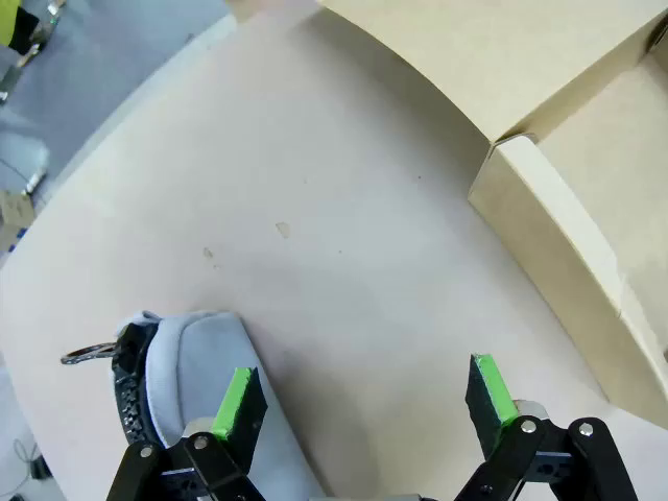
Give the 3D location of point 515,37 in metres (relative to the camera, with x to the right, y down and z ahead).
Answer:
(0.097, -0.117, 0.163)

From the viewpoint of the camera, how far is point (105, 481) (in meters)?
0.261

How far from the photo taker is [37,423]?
0.284 m

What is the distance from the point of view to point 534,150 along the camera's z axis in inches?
5.92

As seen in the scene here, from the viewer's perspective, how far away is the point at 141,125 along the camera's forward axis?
0.975ft

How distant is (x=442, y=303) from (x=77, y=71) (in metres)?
1.814

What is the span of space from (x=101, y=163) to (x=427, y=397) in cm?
33.7

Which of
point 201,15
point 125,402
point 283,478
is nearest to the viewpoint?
point 125,402

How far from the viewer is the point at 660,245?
205 millimetres

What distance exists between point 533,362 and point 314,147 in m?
0.211

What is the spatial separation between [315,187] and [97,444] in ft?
0.977

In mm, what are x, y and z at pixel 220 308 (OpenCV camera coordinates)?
(-81, 37, 260)

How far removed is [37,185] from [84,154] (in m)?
0.394

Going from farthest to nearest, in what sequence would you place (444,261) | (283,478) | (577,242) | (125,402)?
(444,261) > (283,478) > (125,402) > (577,242)

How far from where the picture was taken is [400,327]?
0.774 feet

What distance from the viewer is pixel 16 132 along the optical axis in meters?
1.243

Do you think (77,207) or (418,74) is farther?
(77,207)

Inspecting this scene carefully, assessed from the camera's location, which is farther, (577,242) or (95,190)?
(95,190)

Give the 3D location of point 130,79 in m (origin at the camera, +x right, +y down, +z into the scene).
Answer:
(-0.797, -0.690, 1.224)

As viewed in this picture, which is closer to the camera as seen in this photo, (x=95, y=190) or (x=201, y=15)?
(x=95, y=190)

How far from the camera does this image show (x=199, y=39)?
1239mm

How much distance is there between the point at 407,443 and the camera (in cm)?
22.5

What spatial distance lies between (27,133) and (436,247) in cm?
188.2
